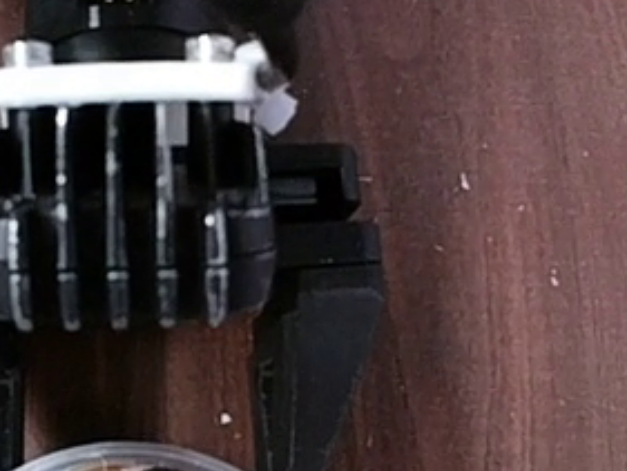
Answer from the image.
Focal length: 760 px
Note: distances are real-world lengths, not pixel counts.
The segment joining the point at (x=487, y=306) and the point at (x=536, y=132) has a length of 7cm.
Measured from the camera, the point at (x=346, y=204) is 16cm away.
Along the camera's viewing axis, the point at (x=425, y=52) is 28cm out.
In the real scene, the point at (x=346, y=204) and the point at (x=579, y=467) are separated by 14cm, point to point.
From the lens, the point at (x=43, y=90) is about 9cm away.
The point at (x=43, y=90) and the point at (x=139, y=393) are 15cm apart.
